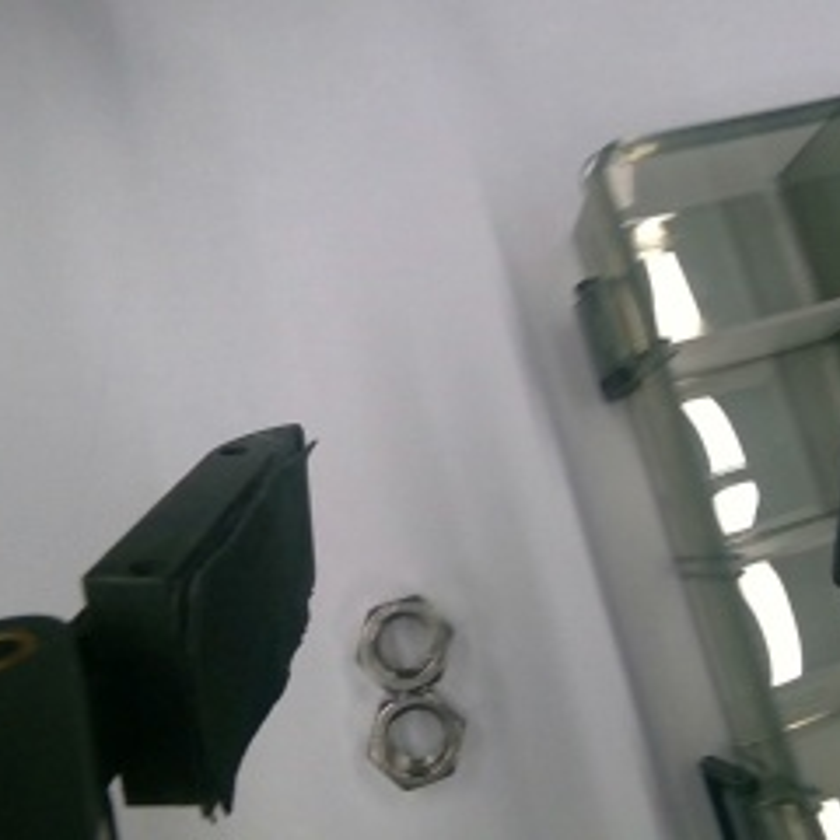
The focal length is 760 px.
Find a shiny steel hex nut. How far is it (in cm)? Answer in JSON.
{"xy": [411, 771], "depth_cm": 17.7}
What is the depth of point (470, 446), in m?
0.200
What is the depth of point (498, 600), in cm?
19.4
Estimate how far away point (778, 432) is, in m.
0.207
